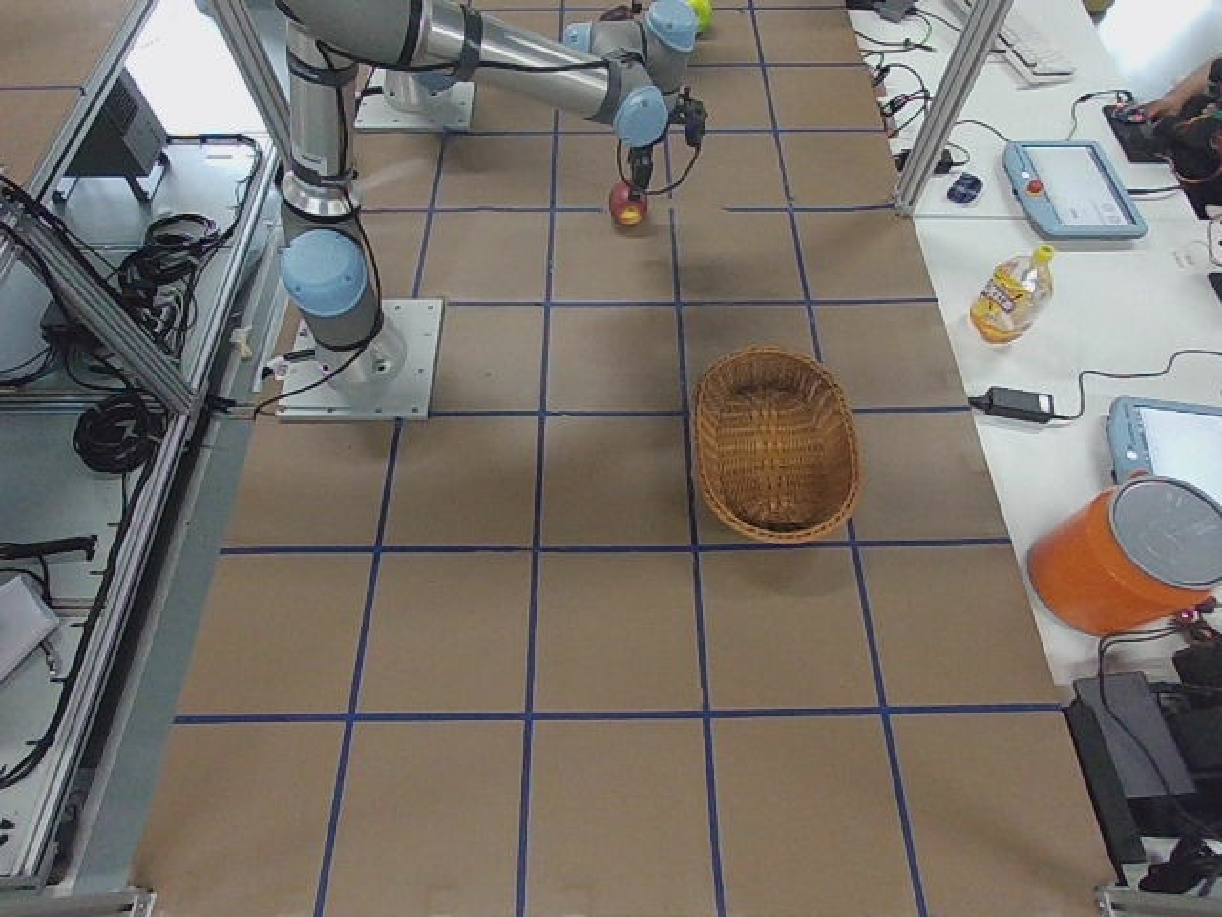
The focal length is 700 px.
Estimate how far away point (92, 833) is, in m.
1.589
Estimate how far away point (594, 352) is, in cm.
124.2
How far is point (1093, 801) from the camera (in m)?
0.887
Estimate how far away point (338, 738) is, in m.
0.932
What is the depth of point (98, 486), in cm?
185.7
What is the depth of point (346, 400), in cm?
118.1
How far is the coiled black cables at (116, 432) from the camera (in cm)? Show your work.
True size ≈ 22.0 cm
Opposite edges: (97, 469), (135, 394)
Size in pixels = √((135 - 97)² + (469 - 394)²) = 84 px
Depth = focal length × true size / size in pixels = 700 × 22.0 / 84 = 183.3 cm
